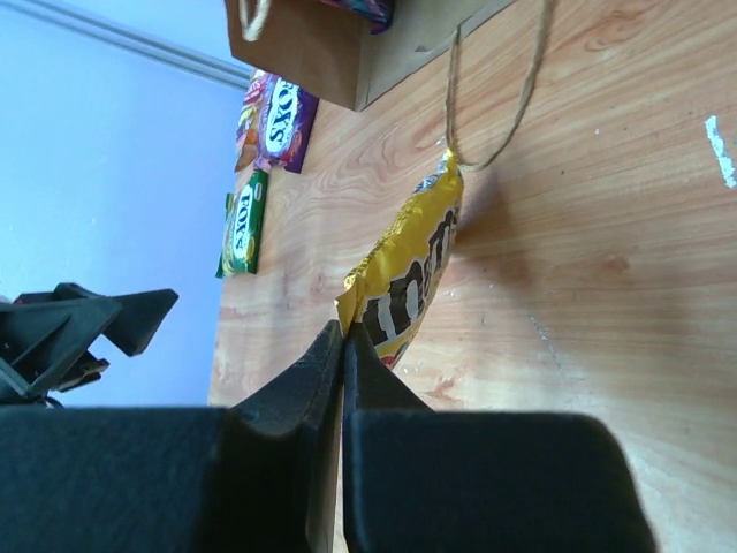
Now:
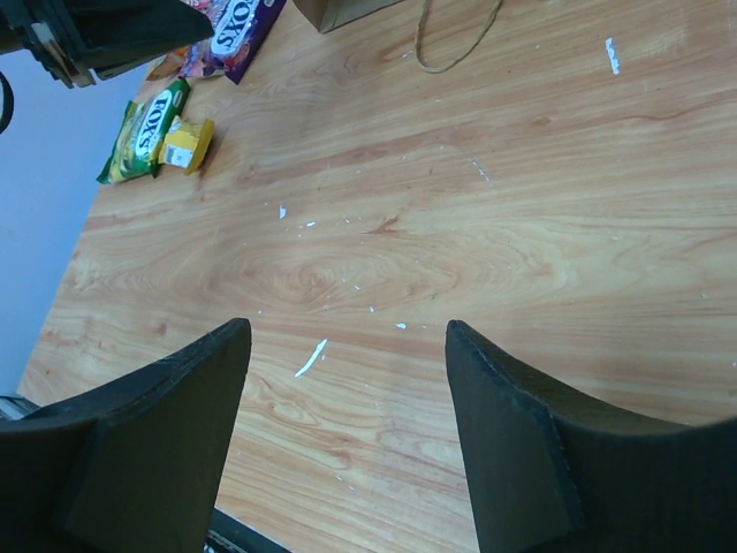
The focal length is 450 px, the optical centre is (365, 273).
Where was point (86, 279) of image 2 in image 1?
[225, 372]
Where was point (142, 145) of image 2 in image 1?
[237, 246]
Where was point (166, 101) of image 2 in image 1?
[249, 197]
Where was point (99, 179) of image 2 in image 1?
[217, 275]
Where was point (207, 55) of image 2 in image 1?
[266, 153]
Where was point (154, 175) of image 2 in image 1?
[254, 272]
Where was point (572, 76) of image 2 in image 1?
[656, 187]
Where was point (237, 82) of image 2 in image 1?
[299, 171]
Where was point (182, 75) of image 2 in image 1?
[256, 167]
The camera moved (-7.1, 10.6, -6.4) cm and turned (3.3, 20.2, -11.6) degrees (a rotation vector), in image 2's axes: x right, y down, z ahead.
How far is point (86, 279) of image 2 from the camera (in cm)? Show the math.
Match in image 1: (225, 372)
Lens distortion: small
With the camera's turn undone = (225, 372) rotated by (-3.3, -20.2, 11.6) degrees = (-9, 368)
Disparity in x = -9 − 86 = -95 px
Pixels from centre = -9 − 365 = -374 px
Depth = (focal length × move right − pixels from centre × move ahead) ÷ disparity = (450 × (-7.1) − (-374) × (-6.4)) ÷ (-95) = (-3195 − 2393.6) ÷ (-95) = -5588.6 ÷ (-95) = 58.8 cm
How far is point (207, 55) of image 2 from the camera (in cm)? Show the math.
Match in image 1: (266, 153)
Lens distortion: small
With the camera's turn undone = (266, 153) rotated by (-3.3, -20.2, 11.6) degrees = (111, 128)
Disparity in x = 111 − 207 = -96 px
Pixels from centre = 111 − 365 = -254 px
Depth = (focal length × move right − pixels from centre × move ahead) ÷ disparity = (450 × (-7.1) − (-254) × (-6.4)) ÷ (-96) = (-3195 − 1625.6) ÷ (-96) = -4820.6 ÷ (-96) = 50.2 cm
